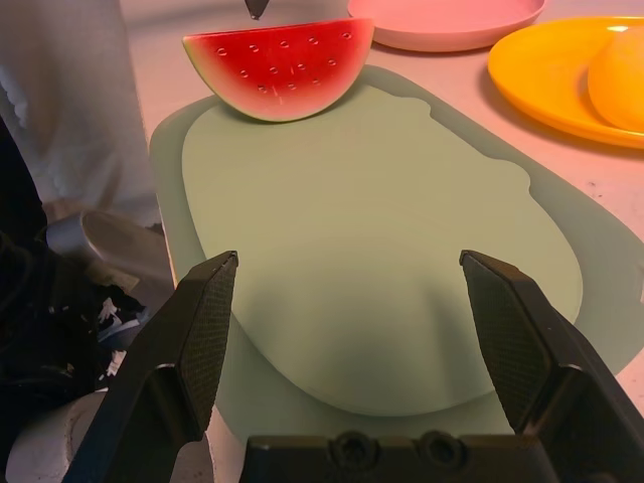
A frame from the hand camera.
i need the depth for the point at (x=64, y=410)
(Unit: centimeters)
Approximately 33.0 cm

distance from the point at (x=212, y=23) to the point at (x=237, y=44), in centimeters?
Approximately 26.1 cm

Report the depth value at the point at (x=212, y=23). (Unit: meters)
Approximately 0.484 m

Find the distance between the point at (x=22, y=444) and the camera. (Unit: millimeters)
Approximately 316 mm

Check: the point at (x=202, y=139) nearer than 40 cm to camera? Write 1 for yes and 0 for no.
1

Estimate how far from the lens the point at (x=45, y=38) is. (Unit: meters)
Approximately 0.901 m

